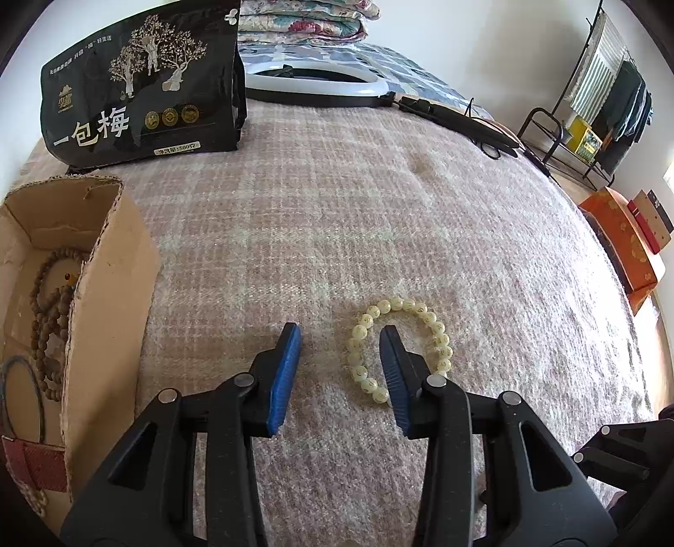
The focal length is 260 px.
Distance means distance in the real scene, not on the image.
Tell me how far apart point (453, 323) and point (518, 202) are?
0.705ft

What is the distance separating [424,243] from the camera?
6.97 inches

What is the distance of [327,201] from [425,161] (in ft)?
0.43

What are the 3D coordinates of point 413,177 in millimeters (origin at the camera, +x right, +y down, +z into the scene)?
(69, -81, 223)

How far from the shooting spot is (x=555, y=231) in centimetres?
23.9

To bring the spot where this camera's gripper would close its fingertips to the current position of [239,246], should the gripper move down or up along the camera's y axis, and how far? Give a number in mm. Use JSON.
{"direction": "up", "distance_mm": 46}

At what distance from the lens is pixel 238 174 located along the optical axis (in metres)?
0.18

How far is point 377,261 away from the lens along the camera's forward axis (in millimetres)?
161

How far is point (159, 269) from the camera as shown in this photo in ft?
0.42

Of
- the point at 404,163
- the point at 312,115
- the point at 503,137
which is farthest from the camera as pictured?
the point at 503,137

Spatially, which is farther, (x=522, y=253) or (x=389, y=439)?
(x=522, y=253)

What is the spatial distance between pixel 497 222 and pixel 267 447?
0.824 ft

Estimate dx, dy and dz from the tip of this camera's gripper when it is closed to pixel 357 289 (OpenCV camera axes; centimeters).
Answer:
(1.1, -2.1, 1.6)

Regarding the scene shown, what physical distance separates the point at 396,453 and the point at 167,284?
0.495 feet

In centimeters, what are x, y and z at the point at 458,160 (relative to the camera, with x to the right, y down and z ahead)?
(14.5, -12.7, 27.1)

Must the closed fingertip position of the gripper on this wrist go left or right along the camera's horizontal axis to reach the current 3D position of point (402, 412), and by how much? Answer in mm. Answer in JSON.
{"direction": "right", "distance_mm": 21}

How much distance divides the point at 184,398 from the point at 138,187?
0.18m

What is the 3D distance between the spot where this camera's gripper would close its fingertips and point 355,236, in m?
0.07

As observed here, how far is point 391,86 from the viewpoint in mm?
466

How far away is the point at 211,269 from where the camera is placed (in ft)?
0.45

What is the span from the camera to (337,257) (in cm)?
15.7

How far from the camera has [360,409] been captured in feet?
0.36

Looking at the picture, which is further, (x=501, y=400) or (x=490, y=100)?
(x=490, y=100)

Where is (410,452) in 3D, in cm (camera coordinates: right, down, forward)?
(3.5, 9.2, 9.9)

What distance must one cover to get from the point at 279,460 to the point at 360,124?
0.31 metres

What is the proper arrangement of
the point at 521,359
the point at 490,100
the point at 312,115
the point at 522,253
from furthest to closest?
the point at 490,100 → the point at 312,115 → the point at 522,253 → the point at 521,359

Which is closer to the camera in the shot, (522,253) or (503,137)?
(522,253)
